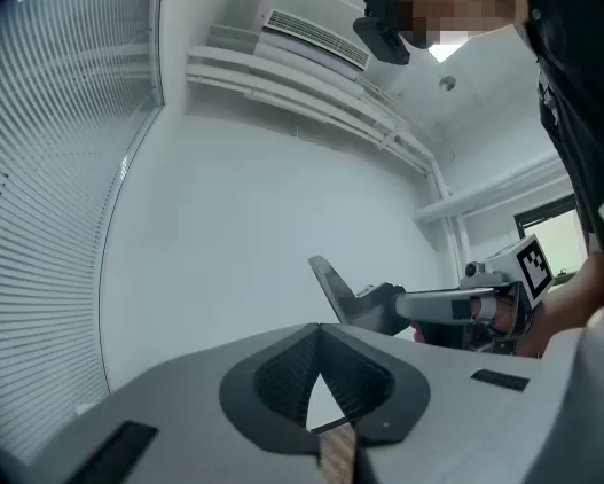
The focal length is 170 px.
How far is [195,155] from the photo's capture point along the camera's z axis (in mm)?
1157

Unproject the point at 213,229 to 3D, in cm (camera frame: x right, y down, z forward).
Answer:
(-58.9, -7.8, 110.6)

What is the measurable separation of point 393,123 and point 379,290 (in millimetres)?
2087

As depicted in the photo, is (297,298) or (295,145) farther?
(295,145)

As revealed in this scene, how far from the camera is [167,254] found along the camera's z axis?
94.9cm

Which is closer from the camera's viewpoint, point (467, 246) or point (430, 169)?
point (467, 246)

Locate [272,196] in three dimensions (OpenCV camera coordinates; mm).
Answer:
(-239, -356, 1342)

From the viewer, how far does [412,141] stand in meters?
1.716

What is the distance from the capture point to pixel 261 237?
48.46 inches

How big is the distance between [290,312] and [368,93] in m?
2.381

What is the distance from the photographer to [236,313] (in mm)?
1038

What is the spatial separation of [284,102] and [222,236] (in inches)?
49.31

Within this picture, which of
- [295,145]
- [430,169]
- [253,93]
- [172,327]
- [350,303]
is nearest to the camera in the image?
[350,303]

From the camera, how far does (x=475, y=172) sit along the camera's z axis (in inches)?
62.64

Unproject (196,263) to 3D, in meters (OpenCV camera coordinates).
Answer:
(-0.661, 0.133, 1.014)

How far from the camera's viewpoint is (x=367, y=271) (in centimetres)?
155.1

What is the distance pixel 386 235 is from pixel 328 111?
1441mm

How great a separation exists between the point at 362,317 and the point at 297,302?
1094mm

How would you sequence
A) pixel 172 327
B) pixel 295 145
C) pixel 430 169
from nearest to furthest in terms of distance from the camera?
pixel 172 327 < pixel 295 145 < pixel 430 169

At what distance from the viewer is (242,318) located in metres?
1.044

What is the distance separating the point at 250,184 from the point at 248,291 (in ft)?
2.610

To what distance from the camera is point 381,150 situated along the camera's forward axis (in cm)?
226.0

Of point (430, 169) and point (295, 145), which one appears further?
point (430, 169)
